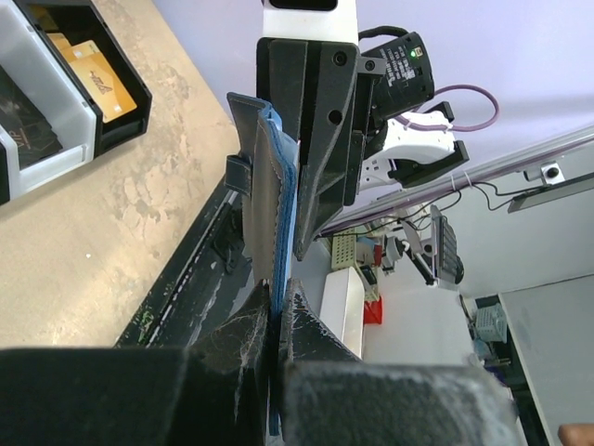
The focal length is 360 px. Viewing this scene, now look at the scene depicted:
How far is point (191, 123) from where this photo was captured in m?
0.737

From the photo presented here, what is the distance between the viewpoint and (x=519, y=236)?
2.807 meters

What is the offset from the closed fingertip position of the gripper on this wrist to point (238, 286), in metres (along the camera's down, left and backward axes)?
(0.092, 0.113, -0.549)

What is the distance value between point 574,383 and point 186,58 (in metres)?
3.177

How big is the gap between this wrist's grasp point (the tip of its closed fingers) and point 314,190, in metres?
0.058

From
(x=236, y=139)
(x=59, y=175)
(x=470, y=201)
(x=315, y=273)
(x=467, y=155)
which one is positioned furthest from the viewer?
(x=470, y=201)

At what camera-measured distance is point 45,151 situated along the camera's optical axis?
1.396ft

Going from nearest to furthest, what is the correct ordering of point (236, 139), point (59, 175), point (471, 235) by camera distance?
point (59, 175)
point (236, 139)
point (471, 235)

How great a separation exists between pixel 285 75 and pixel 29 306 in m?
0.374

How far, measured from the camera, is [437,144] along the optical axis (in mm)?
469

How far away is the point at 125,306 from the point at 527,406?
10.081 ft

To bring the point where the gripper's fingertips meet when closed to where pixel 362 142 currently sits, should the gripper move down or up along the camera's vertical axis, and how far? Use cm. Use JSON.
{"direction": "up", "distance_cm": 7.8}

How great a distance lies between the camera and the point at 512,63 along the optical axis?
2.433ft

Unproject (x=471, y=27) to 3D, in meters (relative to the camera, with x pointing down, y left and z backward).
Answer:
(-0.394, -0.337, -0.709)

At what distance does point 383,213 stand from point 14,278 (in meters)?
0.821

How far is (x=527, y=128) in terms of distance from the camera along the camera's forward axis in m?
0.824

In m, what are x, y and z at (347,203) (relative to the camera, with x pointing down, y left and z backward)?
(-0.015, -0.031, -0.244)

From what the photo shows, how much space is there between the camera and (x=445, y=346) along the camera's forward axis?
2.910 metres

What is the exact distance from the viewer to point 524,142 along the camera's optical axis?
2.775 ft

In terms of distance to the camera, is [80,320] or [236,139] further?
[236,139]

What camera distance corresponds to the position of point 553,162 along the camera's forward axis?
830mm

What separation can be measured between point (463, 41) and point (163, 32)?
619mm

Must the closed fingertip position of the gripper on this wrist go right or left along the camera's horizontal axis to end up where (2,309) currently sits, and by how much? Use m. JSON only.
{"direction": "left", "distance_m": 0.293}

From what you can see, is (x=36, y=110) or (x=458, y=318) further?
(x=458, y=318)

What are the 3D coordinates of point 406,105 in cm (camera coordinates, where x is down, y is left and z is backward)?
(-9.8, -8.5, -29.3)

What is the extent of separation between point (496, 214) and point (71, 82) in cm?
288.5
